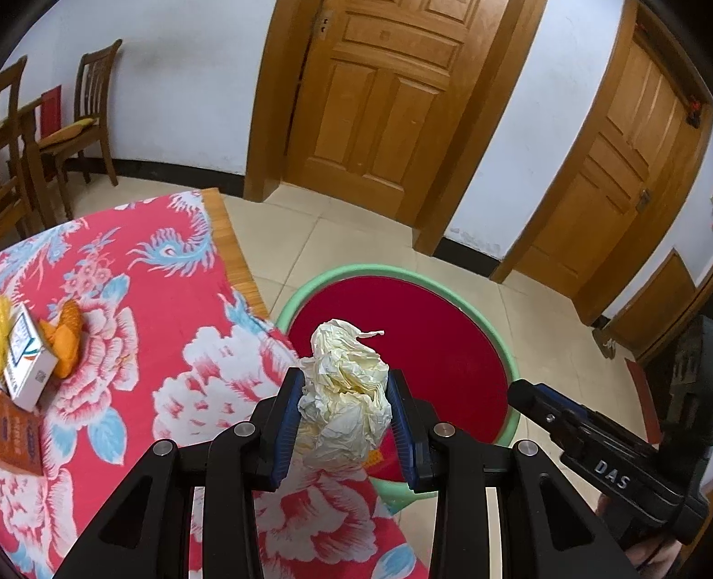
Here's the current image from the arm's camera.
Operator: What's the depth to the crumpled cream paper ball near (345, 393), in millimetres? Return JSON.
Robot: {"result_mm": 101}
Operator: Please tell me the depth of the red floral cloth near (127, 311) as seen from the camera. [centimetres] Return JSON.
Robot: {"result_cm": 16.9}
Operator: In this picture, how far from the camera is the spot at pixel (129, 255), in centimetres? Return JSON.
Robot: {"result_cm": 20.7}
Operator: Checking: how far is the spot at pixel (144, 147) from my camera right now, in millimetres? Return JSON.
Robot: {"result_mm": 1100}
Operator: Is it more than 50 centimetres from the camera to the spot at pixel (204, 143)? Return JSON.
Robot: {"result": true}
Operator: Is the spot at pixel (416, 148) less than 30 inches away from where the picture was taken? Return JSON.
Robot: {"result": false}
